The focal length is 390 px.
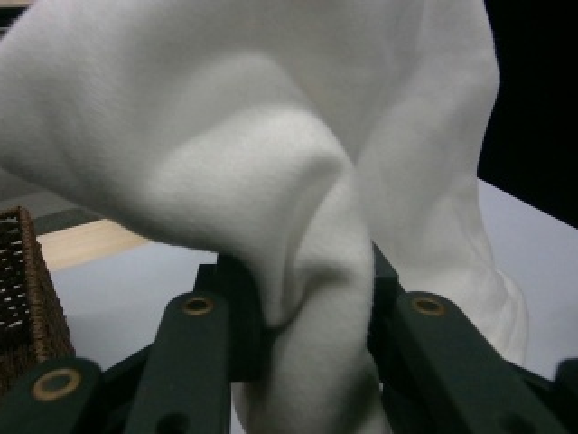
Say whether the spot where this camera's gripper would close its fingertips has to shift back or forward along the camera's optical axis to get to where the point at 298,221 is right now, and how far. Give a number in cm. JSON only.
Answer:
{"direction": "back", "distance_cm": 4.0}

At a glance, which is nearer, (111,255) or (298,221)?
(298,221)

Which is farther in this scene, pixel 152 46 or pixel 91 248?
pixel 91 248

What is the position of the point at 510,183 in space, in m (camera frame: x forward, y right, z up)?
(1.167, 0.627, 0.095)

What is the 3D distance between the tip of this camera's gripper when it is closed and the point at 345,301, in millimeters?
42

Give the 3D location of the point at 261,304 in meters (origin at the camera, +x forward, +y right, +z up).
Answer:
(0.081, -0.006, -0.018)

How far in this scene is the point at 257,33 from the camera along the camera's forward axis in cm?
7.8

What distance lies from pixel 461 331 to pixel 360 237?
0.023 m

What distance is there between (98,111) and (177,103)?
0.045ft

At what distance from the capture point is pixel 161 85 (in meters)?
0.068

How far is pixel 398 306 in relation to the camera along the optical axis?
7.4cm

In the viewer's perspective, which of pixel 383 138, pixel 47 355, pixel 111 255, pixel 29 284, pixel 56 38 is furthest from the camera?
pixel 111 255

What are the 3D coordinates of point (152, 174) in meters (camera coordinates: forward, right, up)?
(0.068, -0.024, 0.008)

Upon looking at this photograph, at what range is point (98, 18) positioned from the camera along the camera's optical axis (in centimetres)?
6.2

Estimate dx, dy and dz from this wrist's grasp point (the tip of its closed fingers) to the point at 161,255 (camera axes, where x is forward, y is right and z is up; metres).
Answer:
(0.299, -0.138, -0.034)

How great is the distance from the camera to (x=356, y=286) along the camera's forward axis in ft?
0.242

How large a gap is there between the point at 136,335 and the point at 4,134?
0.300 meters

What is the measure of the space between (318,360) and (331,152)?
40 mm

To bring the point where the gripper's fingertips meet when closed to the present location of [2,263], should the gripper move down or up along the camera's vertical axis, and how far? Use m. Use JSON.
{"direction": "down", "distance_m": 0.027}

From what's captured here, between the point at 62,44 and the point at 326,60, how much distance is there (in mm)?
53

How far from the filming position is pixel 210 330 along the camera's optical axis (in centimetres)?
6.4

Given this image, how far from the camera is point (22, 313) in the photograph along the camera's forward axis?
1.012 ft

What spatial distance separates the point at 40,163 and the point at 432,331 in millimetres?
74

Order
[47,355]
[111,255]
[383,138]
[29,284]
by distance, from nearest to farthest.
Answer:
[383,138] → [47,355] → [29,284] → [111,255]

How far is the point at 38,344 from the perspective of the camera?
0.589ft

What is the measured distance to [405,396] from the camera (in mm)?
70
